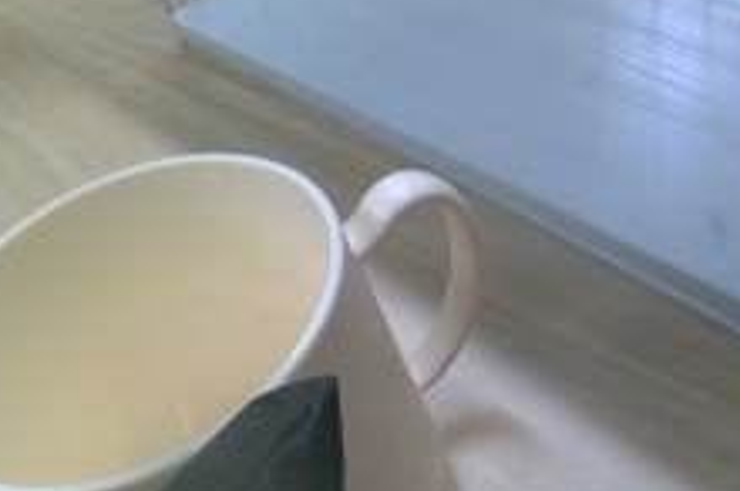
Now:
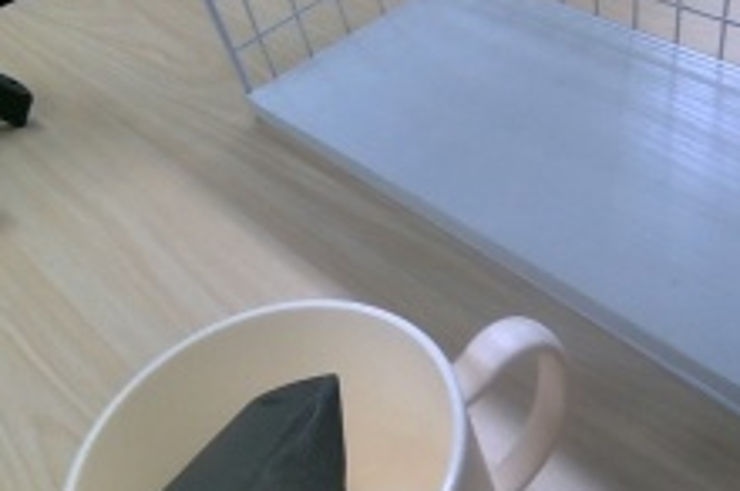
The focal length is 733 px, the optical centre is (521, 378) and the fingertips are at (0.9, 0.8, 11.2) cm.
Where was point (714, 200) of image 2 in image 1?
[693, 108]
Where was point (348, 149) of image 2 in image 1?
[273, 62]
